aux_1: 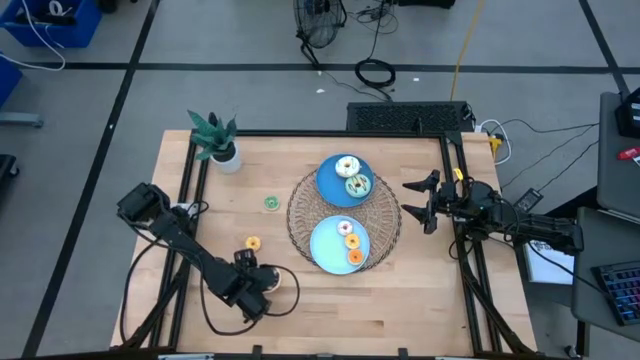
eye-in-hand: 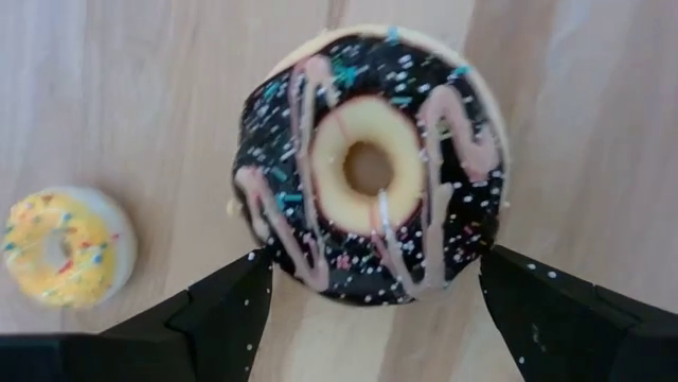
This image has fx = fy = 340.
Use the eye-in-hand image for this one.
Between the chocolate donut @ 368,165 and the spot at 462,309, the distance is 0.068 m.
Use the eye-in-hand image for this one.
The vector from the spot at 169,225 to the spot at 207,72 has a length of 0.063 m.
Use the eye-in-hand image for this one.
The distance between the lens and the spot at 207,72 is 0.128 m.
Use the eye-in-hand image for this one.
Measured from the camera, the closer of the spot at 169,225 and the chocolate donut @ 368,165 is the chocolate donut @ 368,165.
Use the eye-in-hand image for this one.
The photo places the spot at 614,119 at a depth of 0.109 m.
